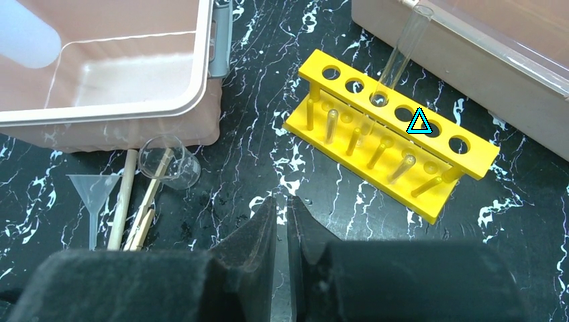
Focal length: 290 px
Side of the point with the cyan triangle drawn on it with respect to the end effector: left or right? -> right
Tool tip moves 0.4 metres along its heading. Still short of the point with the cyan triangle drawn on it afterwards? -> no
